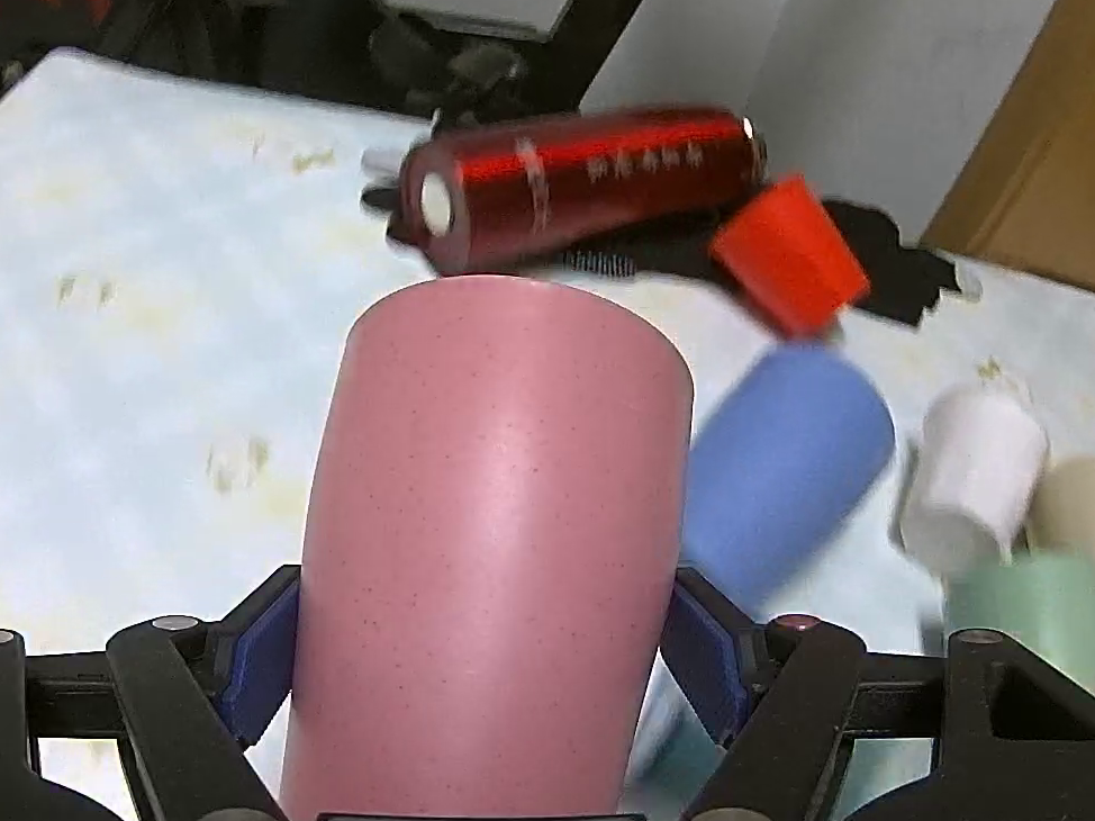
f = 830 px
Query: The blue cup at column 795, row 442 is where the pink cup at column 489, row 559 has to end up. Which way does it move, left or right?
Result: right
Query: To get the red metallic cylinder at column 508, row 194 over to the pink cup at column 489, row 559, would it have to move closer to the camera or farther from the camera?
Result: closer
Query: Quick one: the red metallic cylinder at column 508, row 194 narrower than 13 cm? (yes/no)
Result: Yes.
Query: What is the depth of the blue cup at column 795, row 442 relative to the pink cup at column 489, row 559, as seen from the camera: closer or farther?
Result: farther
